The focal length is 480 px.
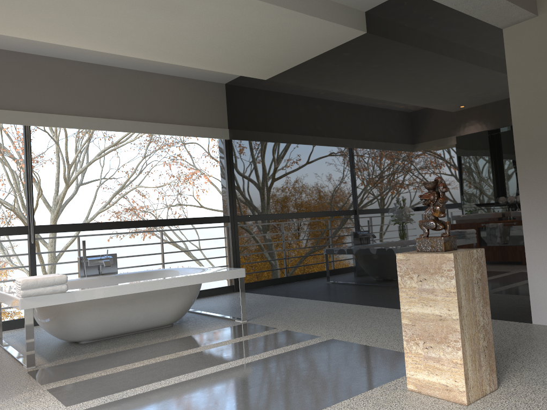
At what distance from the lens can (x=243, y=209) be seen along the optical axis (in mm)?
6655

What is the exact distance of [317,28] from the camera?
15.3 feet

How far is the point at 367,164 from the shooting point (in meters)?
4.90

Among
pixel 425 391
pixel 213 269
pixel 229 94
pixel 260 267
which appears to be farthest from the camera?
pixel 229 94

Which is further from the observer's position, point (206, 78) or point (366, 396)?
point (206, 78)

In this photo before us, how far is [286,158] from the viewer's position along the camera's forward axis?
5899 mm

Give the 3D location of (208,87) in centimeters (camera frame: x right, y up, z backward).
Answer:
(-92, 166, -675)

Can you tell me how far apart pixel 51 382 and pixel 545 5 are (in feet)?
14.2

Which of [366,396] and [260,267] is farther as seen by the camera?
[260,267]

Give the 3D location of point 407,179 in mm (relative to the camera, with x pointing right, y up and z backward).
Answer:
(1269, 240, -4522)

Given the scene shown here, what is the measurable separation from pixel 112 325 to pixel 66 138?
13.9 m

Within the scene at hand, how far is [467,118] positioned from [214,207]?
561 cm

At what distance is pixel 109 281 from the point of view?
493 cm

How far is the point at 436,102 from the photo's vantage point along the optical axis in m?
4.26

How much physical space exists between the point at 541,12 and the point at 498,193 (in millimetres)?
1388

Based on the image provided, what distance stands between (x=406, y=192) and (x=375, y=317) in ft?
3.93

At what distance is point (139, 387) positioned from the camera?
2824mm

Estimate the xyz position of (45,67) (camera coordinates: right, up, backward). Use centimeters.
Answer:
(-258, 156, -542)

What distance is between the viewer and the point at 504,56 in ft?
12.4

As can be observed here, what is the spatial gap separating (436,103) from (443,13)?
0.78 meters

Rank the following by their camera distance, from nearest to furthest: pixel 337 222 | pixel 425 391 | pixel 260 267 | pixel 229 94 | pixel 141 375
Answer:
pixel 425 391 → pixel 141 375 → pixel 337 222 → pixel 260 267 → pixel 229 94

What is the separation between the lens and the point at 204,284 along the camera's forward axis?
8.31 m

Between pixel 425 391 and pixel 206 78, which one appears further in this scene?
pixel 206 78
